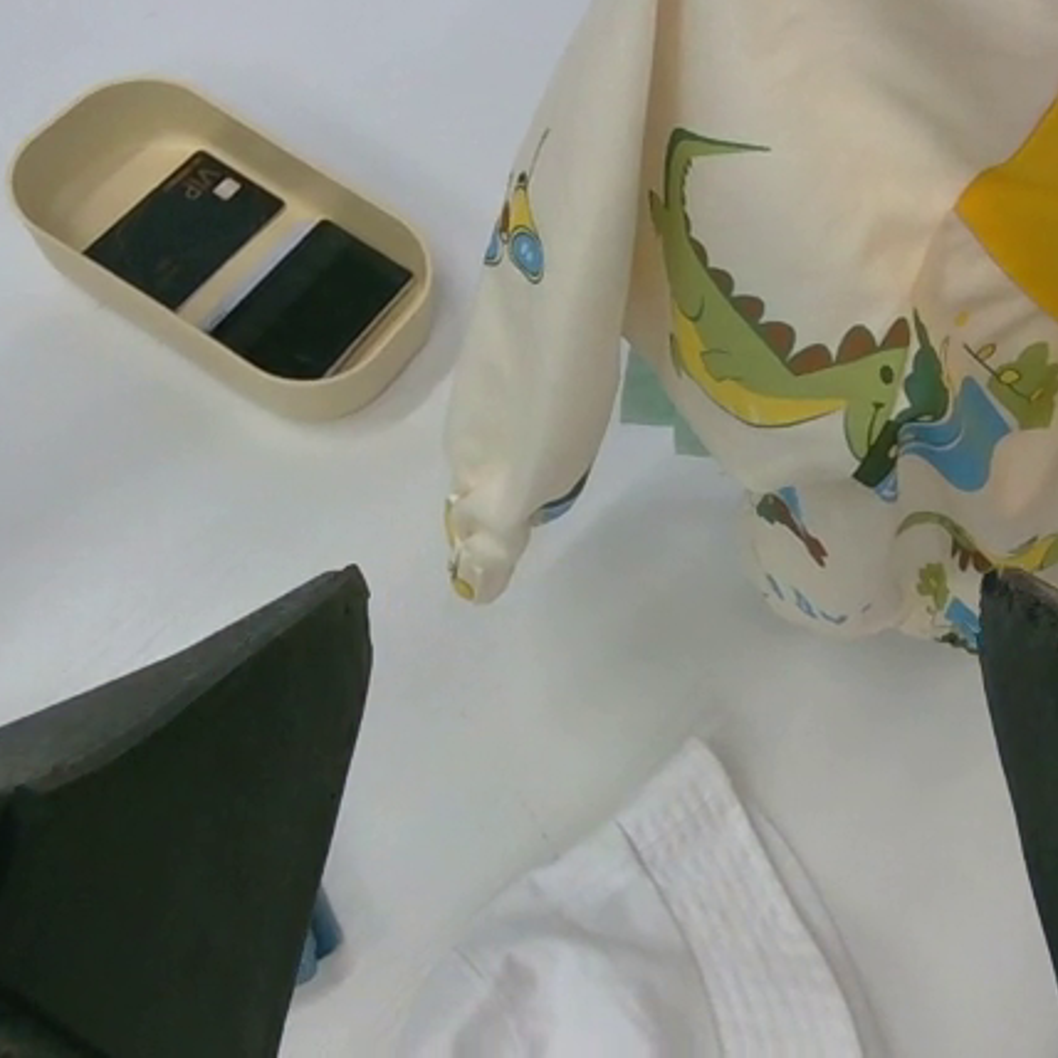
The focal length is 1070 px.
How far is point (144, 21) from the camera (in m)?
0.562
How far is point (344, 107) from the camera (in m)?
0.562
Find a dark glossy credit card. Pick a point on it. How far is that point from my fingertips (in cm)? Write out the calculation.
Where the fingertips would meet: at (670, 589), depth ≈ 15.0 cm
Dark glossy credit card: at (211, 206), depth ≈ 51.8 cm
Forward = object depth − fingertip depth = 51.8 − 15.0 = 36.8 cm
Right of the fingertips ≈ -22.7 cm
Down from the fingertips ≈ -14.5 cm
Straight-line distance = √(forward² + right² + down²) = √(36.8² + (-22.7)² + (-14.5)²) = 45.6 cm
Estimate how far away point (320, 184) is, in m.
0.517
